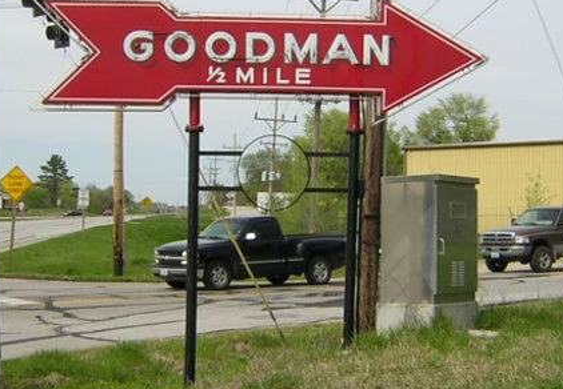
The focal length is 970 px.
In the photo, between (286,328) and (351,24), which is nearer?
(351,24)

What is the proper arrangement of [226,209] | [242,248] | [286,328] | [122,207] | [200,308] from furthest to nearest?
1. [122,207]
2. [242,248]
3. [200,308]
4. [286,328]
5. [226,209]

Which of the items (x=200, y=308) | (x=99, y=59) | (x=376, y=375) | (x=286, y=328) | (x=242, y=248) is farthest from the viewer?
(x=242, y=248)

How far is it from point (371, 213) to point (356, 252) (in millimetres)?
652

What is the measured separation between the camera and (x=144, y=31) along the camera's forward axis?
9571 millimetres

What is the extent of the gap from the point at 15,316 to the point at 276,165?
9380 millimetres

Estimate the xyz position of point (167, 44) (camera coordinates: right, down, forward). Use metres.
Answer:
(-1.13, -1.49, 9.60)

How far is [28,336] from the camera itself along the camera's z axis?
15287 millimetres

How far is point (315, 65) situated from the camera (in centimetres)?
975

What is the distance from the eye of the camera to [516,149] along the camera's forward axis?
5463 centimetres

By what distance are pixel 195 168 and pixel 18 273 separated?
22973 mm

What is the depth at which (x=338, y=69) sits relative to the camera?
981cm

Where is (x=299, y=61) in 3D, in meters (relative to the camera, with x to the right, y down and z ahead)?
(0.18, -1.33, 9.70)

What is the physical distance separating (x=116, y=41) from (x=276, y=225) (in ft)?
51.1

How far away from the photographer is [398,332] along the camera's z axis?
33.2 ft

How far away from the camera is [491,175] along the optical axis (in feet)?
184

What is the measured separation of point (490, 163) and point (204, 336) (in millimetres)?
44031

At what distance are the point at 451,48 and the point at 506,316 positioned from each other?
3264mm

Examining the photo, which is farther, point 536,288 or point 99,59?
point 536,288

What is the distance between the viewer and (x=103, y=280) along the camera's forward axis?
29106mm

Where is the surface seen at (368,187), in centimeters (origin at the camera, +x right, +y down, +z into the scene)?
(99, -8, 1098)

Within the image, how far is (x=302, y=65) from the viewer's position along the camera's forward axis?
31.9ft
